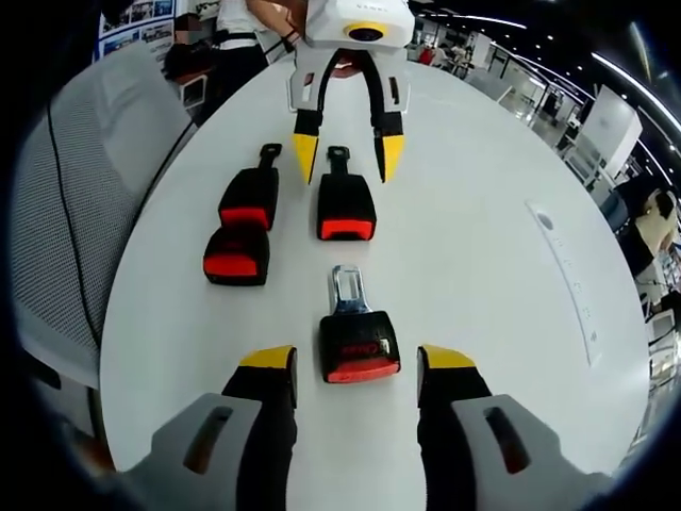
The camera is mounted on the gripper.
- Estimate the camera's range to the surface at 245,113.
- 36.1 cm.
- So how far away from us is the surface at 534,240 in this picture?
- 26.8 cm.
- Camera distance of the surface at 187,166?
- 25.6 cm.
